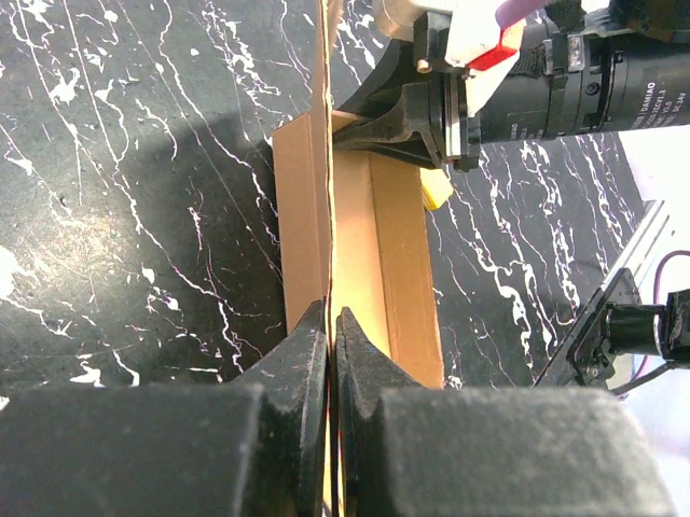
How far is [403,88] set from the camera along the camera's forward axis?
19.4 centimetres

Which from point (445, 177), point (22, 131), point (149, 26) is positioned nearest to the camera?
point (22, 131)

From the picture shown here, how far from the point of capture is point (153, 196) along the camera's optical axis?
0.822ft

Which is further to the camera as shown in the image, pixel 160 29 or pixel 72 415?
pixel 160 29

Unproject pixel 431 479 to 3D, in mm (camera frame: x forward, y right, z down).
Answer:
(29, 7, 15)

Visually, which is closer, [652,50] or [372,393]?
[372,393]

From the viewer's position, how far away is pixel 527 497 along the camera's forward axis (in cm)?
2.8

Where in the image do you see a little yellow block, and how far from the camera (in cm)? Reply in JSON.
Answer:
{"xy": [435, 190], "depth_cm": 36.6}

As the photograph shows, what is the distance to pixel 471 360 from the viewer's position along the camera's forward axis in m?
0.397

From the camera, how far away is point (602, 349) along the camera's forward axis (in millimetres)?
514

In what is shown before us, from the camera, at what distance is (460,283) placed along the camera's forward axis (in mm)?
397

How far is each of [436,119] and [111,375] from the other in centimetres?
21.5

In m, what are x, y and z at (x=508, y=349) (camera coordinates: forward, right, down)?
(0.430, 0.175, 0.090)

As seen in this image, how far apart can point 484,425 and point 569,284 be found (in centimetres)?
54.9

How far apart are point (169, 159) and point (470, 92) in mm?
178

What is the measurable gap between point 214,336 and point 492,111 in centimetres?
20.2

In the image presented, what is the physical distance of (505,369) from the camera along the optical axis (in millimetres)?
425

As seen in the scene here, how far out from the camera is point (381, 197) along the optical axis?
31.8 centimetres
